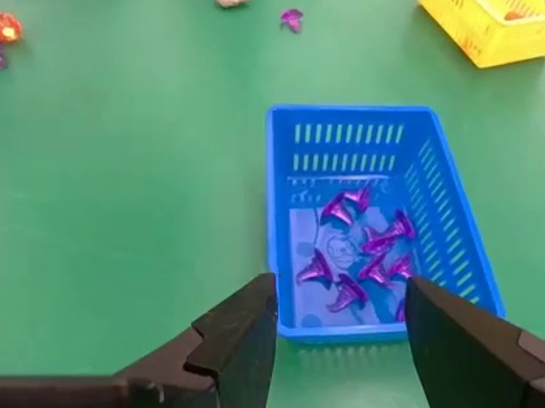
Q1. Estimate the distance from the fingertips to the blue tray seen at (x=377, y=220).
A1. 187 mm

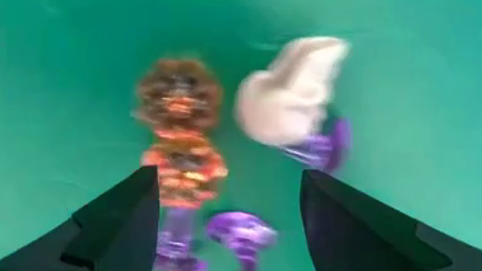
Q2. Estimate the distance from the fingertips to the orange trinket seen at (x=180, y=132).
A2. 20 mm

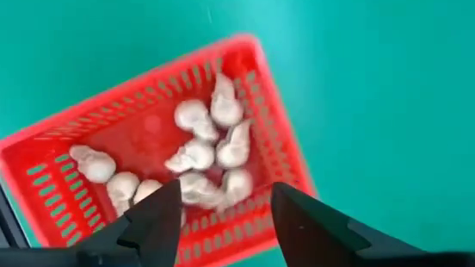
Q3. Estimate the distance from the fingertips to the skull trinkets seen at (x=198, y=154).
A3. 63 mm

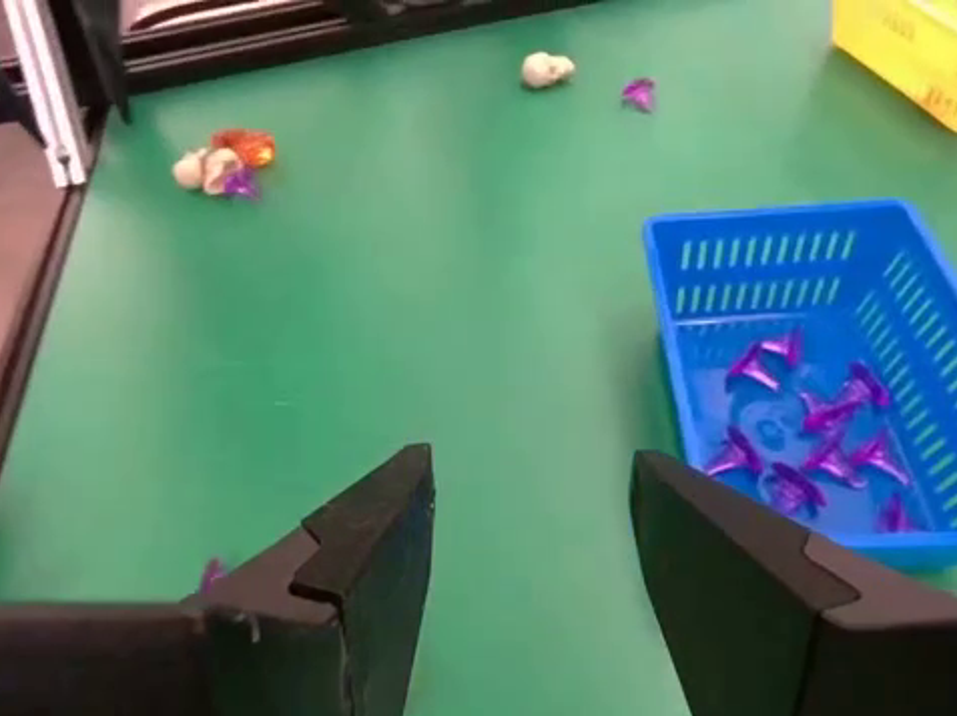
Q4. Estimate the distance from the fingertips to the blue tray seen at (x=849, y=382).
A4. 228 mm

